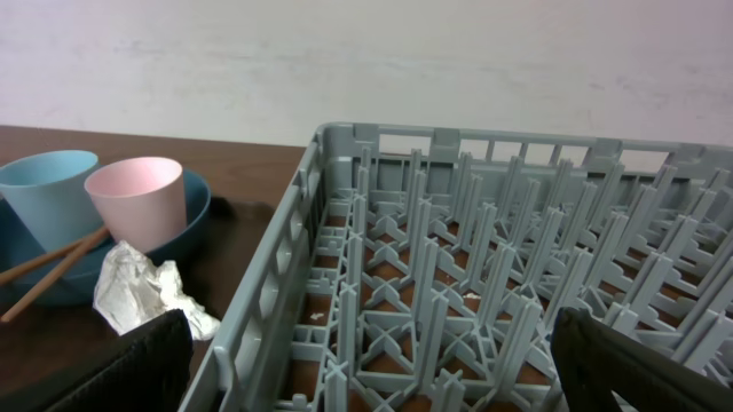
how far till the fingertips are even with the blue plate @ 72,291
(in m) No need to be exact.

0.16 metres

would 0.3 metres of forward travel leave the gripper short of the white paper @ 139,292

no

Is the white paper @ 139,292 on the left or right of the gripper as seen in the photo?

left

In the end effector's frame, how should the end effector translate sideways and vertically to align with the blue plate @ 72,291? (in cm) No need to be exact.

left 22 centimetres and down 11 centimetres

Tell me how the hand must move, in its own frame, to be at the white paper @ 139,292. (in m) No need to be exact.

left 0.17 metres, down 0.10 metres and forward 0.15 metres

